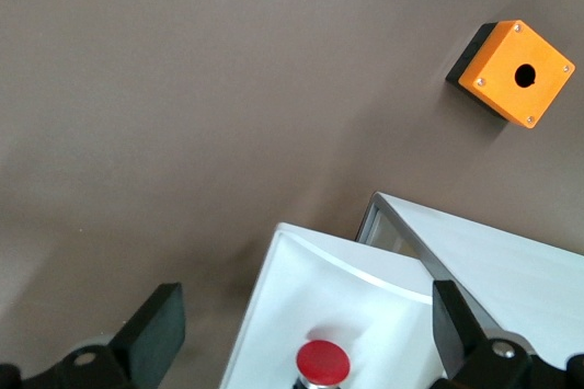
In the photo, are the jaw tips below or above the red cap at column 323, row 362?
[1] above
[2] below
[1] above

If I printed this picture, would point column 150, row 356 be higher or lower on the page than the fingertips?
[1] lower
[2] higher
[1] lower

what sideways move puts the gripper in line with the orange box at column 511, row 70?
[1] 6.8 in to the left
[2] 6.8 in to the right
[2] 6.8 in to the right

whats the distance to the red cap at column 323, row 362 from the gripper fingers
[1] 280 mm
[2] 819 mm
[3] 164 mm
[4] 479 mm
[3] 164 mm

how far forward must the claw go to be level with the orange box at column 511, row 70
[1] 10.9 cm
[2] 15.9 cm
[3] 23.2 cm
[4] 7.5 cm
[3] 23.2 cm

